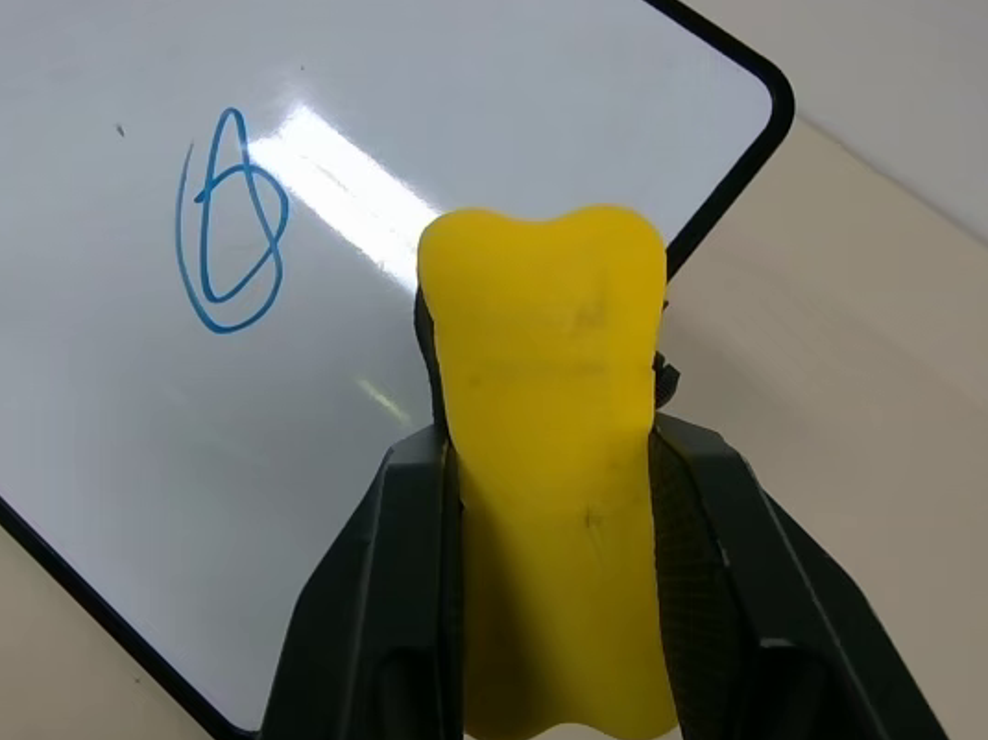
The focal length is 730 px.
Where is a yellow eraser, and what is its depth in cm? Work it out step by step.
Position in the image: (556, 491)
Endpoints: (539, 220), (554, 725)
Span in the image = √((554 − 539)² + (725 − 220)²) = 505 px
True span ≈ 6.5 cm
Distance from the camera = focal length × true span ÷ span in the image = 730 × 6.5 ÷ 505 = 9.4 cm
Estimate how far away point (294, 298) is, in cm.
15.5
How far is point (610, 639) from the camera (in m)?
0.088
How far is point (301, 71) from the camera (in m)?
0.161
